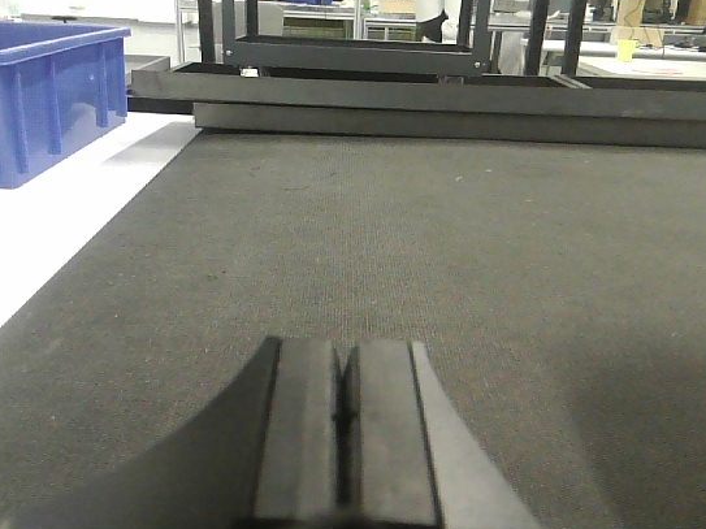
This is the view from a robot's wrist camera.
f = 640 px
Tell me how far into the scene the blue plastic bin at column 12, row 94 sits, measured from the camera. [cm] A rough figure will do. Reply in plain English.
In camera coordinates, the blue plastic bin at column 12, row 94 has a depth of 73 cm.
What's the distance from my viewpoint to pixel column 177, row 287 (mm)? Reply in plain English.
The depth of pixel column 177, row 287 is 496 mm.
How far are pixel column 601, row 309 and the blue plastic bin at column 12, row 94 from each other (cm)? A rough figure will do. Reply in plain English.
Between pixel column 601, row 309 and the blue plastic bin at column 12, row 94, the distance is 67 cm.
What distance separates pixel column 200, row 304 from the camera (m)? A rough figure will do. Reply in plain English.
The distance between the lens and pixel column 200, row 304 is 0.47 m.
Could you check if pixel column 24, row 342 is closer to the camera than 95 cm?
Yes.
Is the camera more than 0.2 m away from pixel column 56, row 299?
Yes.
